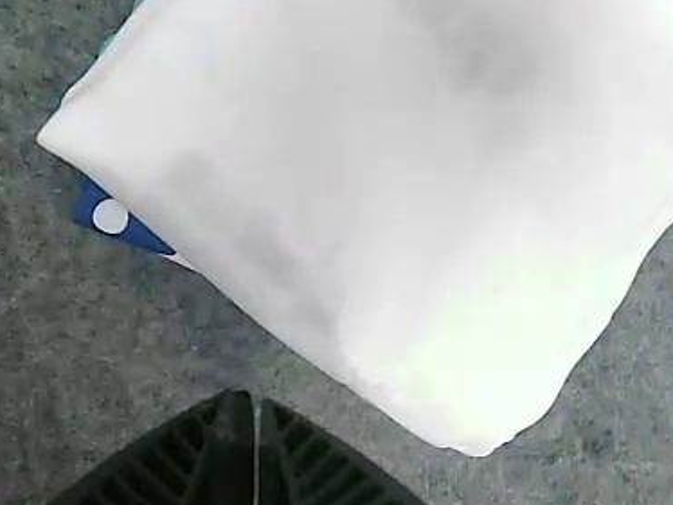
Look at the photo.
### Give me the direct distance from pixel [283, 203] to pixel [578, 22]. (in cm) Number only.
8.7

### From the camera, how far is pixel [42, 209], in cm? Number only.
23.5

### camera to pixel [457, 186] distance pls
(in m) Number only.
0.212

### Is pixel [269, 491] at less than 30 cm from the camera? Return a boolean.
true

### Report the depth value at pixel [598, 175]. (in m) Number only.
0.213

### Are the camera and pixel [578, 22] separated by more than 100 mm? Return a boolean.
true

